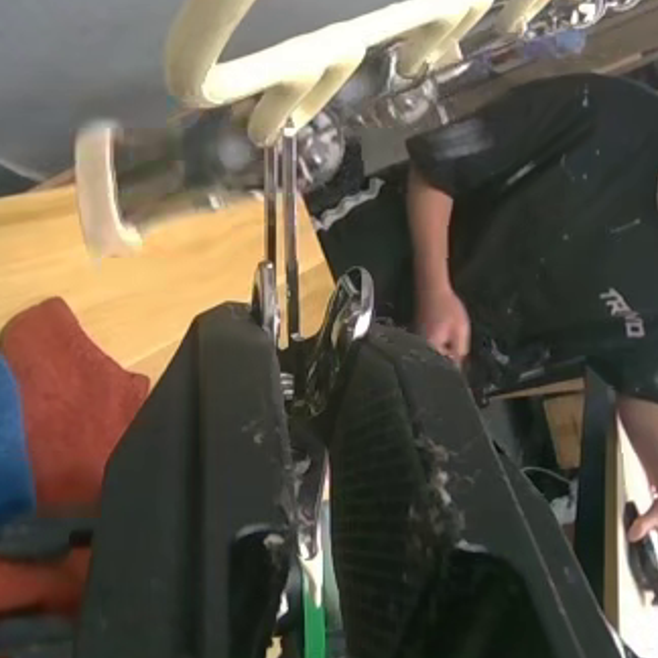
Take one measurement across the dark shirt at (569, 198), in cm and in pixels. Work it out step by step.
True size: about 43.8 cm
Edges: (527, 83), (643, 396)
Size in pixels = sqrt((643 - 527)^2 + (396 - 83)^2) = 334 px
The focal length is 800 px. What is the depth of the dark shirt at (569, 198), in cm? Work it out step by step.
Distance = focal length * true size / size in pixels = 800 * 43.8 / 334 = 104.9 cm
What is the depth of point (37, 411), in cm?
33.8
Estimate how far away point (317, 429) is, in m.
0.094
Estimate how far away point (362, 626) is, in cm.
7.4
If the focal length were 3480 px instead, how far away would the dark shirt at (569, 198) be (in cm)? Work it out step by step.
Distance = focal length * true size / size in pixels = 3480 * 43.8 / 334 = 456.4 cm
